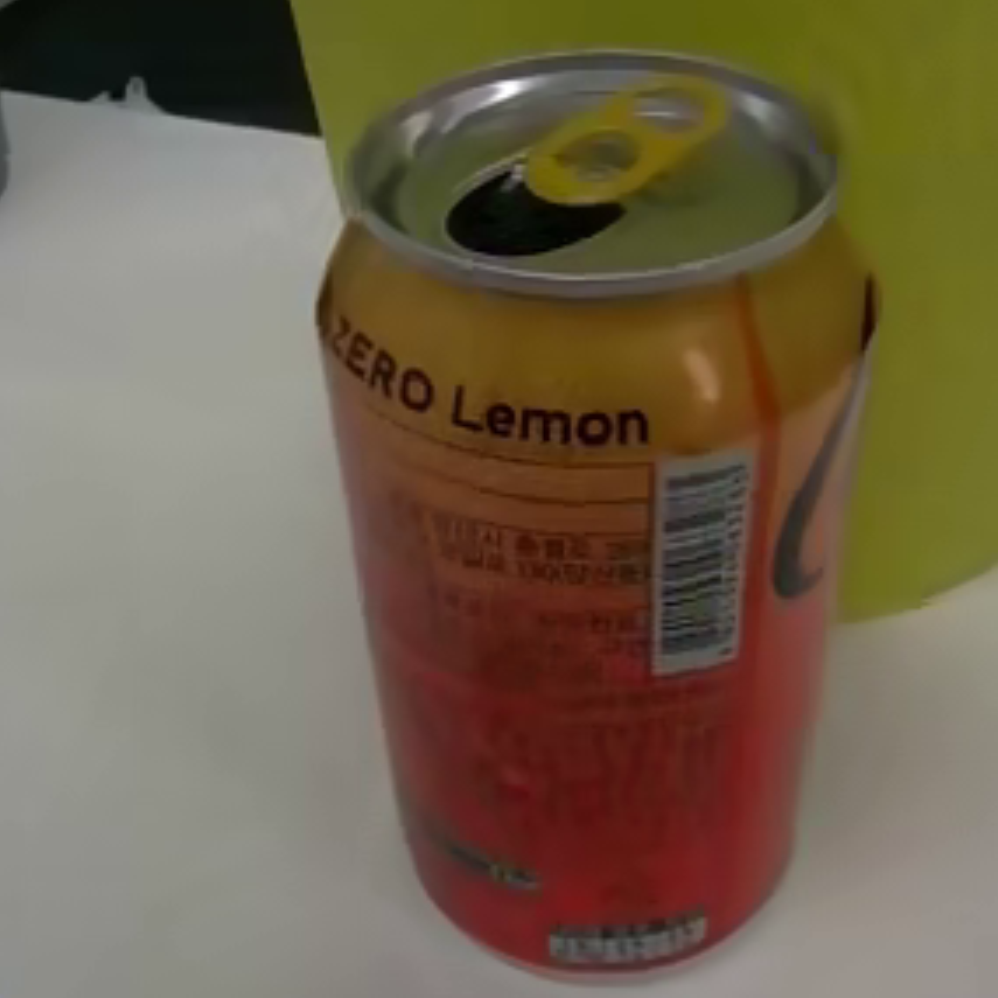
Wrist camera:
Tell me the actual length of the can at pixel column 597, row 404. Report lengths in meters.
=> 0.125
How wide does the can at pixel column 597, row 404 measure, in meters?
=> 0.059
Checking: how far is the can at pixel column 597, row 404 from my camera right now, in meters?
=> 0.137
